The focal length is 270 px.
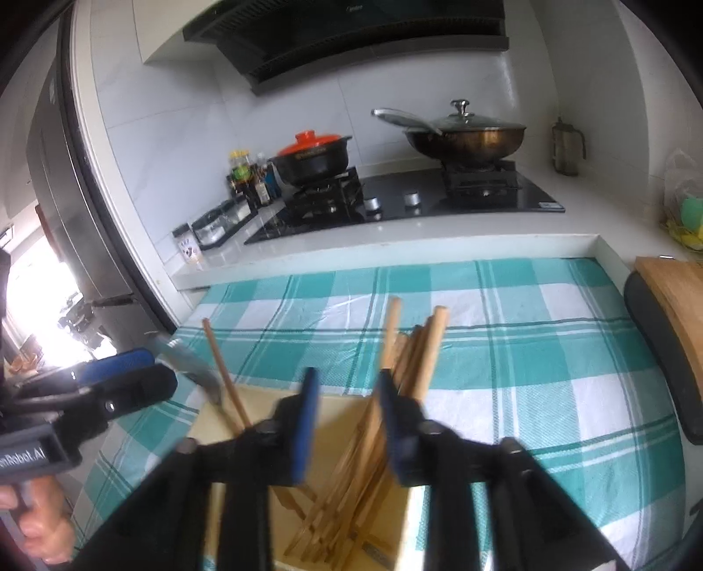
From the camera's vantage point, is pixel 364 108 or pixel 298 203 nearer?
pixel 298 203

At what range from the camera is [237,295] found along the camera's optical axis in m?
0.558

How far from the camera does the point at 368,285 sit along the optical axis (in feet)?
1.491

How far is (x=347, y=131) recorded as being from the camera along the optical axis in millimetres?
826

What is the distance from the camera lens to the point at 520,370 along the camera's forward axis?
25.6cm

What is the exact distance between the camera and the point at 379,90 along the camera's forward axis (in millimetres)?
703

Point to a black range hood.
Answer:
(351, 31)

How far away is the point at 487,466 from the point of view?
0.062m

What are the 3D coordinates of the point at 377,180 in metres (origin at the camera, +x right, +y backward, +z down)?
(0.096, -0.796, -0.393)

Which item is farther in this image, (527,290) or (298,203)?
(298,203)

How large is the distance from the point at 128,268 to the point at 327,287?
0.636 m

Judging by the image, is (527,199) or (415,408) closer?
(415,408)

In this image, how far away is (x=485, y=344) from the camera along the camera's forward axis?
0.992ft

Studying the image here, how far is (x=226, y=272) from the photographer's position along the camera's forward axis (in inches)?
23.49

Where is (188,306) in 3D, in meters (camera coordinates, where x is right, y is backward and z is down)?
(-0.489, -0.730, 0.009)

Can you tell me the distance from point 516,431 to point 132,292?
1.034 meters

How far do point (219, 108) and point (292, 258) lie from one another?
0.849m

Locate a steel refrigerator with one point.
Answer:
[66, 185]

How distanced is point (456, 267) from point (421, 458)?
0.403 m
